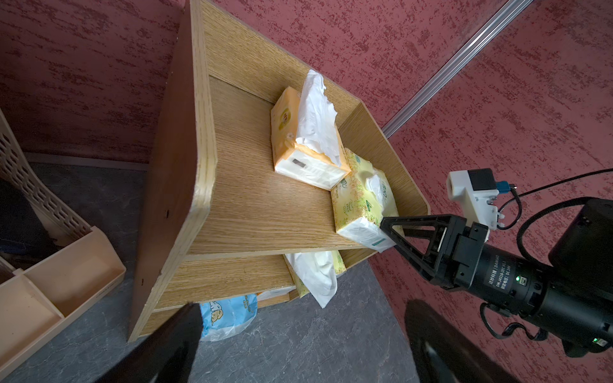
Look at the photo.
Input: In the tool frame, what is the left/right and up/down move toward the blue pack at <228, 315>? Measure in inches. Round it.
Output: Shift 5 inches to the left and 11 inches down.
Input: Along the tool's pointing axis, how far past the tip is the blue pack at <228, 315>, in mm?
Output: Approximately 189 millimeters.
